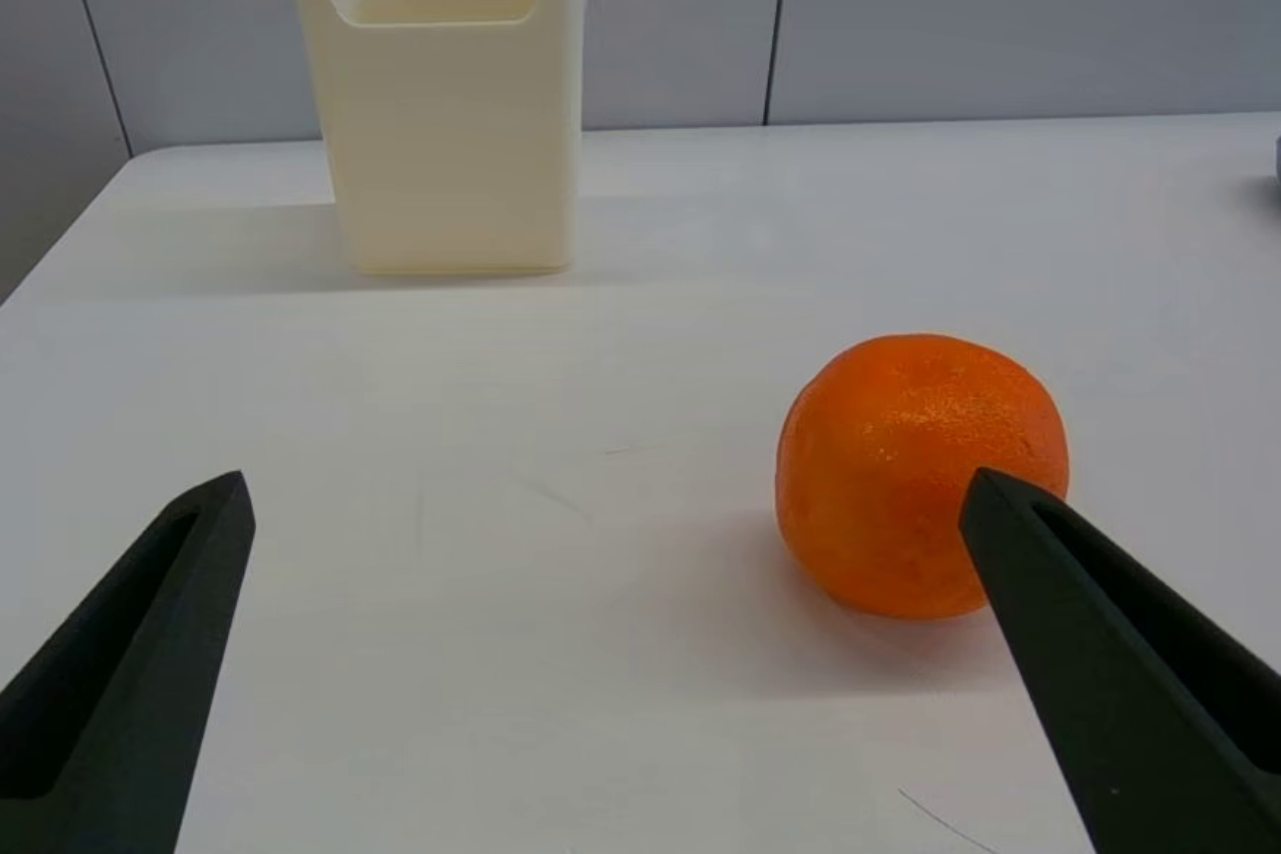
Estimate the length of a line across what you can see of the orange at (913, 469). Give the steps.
Physical span ≈ 7.6 cm
Edge pixels: (821, 591), (1001, 354)
Span in the image = √((1001 − 821)² + (591 − 354)²) = 298 px
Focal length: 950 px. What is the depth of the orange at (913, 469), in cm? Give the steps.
Distance = focal length × physical span / span in the image = 950 × 7.6 / 298 = 24.2 cm
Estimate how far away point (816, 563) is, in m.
0.26
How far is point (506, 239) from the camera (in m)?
0.43
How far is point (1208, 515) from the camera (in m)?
0.30
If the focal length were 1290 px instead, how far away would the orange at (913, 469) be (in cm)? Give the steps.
Distance = focal length × physical span / span in the image = 1290 × 7.6 / 298 = 32.9 cm
